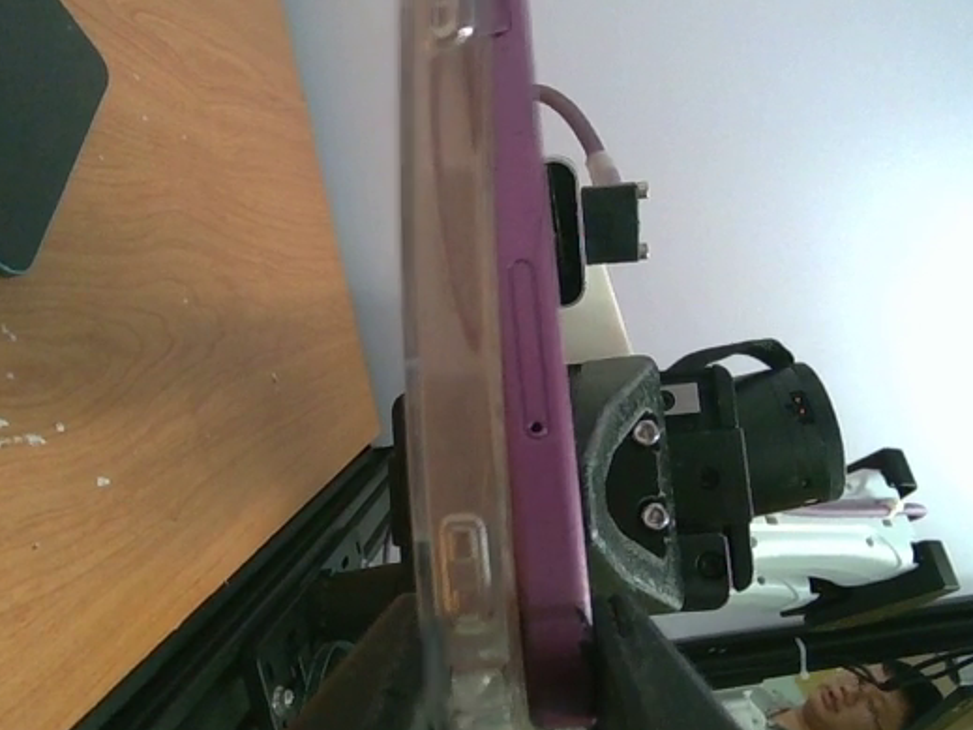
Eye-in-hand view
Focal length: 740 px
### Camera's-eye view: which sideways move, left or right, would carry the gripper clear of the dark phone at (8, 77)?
right

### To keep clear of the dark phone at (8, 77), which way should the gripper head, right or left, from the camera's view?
right

